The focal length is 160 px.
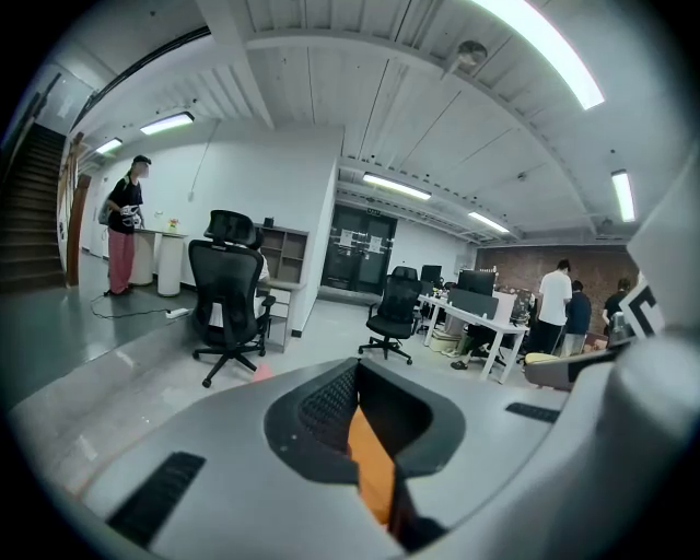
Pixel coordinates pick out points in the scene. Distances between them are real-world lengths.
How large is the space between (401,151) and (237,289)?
267.7cm

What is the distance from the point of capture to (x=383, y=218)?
4.411m

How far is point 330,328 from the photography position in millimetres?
2403

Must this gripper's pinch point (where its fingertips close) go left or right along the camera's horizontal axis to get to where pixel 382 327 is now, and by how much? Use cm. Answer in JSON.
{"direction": "right", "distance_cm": 29.7}

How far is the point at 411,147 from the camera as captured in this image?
6.192 feet

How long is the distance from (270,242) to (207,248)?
37.91 inches

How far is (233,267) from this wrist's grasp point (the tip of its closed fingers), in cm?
103.4

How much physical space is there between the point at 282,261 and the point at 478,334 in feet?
8.741

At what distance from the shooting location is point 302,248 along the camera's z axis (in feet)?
5.769

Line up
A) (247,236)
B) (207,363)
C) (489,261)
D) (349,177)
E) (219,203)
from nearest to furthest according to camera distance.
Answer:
(247,236) < (207,363) < (219,203) < (349,177) < (489,261)

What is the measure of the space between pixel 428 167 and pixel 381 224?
223.8cm

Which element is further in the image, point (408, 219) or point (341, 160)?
point (408, 219)

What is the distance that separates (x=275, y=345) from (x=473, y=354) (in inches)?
92.97

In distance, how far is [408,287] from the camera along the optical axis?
2.018m

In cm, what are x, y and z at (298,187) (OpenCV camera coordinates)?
(-65.6, -109.9, 175.9)

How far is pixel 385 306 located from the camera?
2103mm

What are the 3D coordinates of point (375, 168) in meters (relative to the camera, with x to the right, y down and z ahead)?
(0.379, -1.900, 2.503)

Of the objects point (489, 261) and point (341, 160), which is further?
point (489, 261)

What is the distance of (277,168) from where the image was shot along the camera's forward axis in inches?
66.75

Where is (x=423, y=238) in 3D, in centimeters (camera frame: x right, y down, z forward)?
(202.5, -118.5, 448.3)

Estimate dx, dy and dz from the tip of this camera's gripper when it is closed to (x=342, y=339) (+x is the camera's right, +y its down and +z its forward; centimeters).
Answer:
(-14.9, 74.8, 203.2)

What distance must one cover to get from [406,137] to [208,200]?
270.9 centimetres

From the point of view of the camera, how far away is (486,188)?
2.207 meters

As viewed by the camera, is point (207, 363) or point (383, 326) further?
point (383, 326)

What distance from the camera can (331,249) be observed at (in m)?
4.305

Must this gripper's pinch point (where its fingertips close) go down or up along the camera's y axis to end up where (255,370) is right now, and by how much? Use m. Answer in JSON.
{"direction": "down", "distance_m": 0.642}

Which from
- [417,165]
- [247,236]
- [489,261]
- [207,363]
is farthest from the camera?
[489,261]
